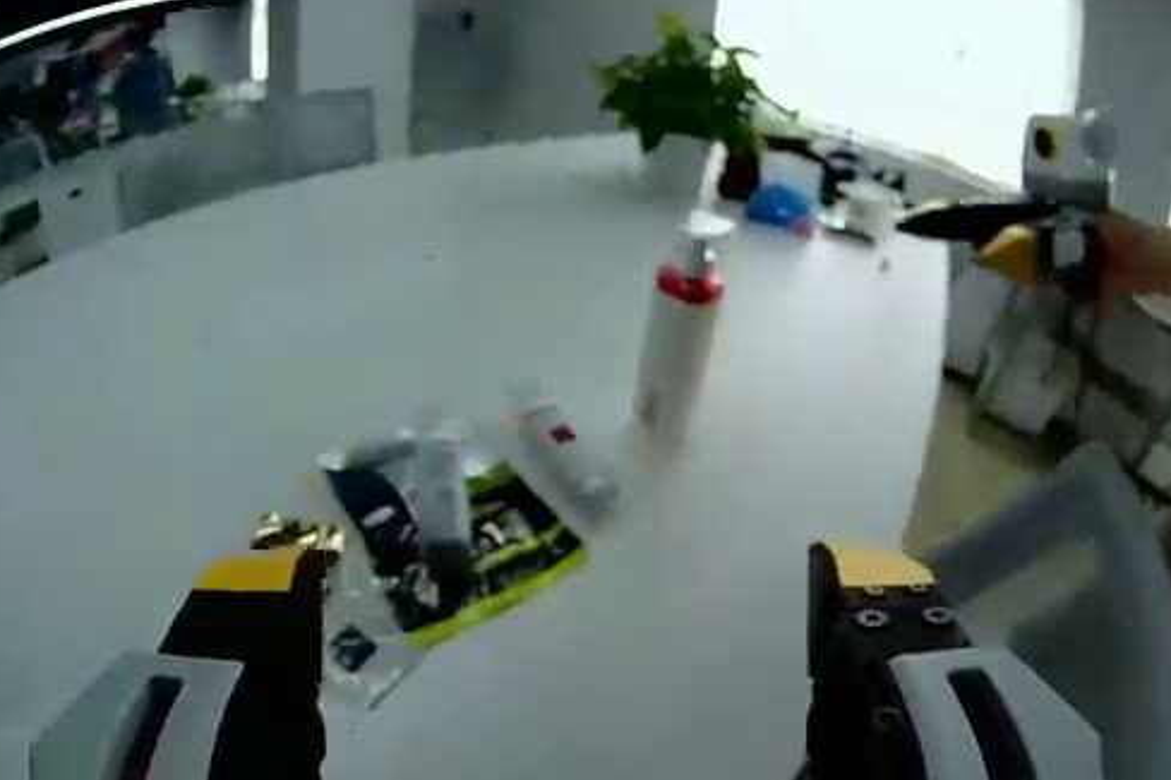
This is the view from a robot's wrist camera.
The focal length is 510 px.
Input: Judging sizes from this photo as if everything were the same distance away, would you overestimate or underestimate the size of the bottle seen at (687, 282) relative to the potted plant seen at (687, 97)?
Output: overestimate
Input: If both were identical tools, which would look larger to this wrist camera, the potted plant or the bottle seen at (687, 282)?
Output: the bottle
